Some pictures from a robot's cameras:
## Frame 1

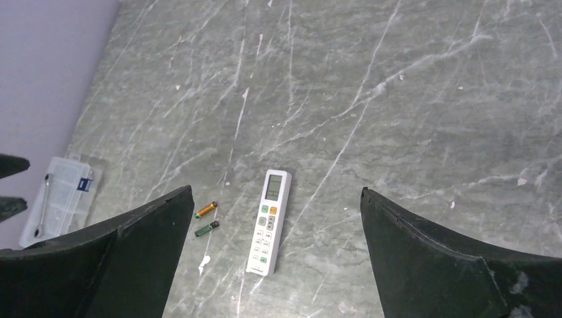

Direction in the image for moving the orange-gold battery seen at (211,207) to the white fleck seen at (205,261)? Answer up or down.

down

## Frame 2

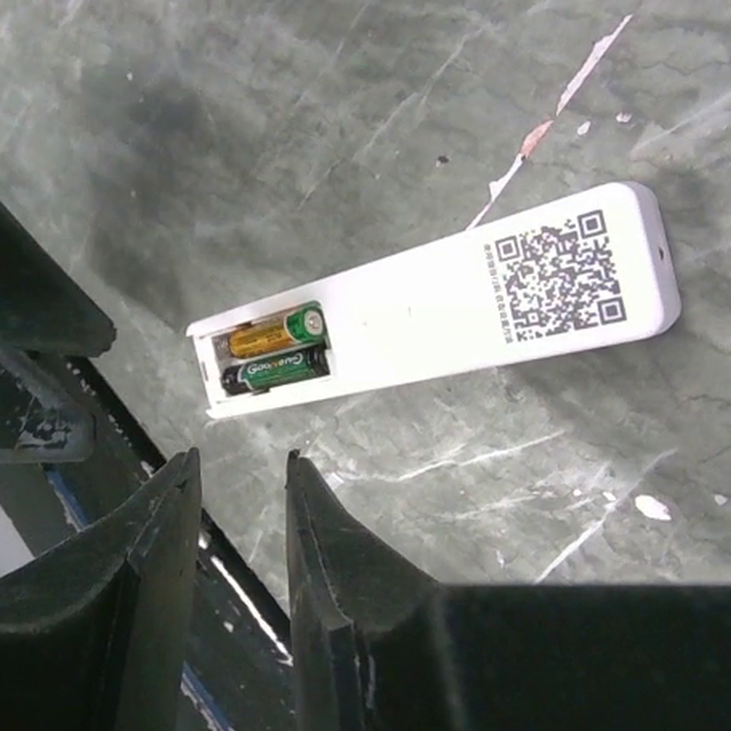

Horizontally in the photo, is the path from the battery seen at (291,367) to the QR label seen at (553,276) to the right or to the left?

right

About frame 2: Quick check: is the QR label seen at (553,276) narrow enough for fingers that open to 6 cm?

yes

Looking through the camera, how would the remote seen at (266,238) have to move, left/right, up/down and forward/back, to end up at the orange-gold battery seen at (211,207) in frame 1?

left 9.5 cm, up 3.3 cm and forward 6.9 cm

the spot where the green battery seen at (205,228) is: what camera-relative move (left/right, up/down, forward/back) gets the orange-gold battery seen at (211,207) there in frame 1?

left 0.8 cm, down 3.5 cm and back 0.6 cm

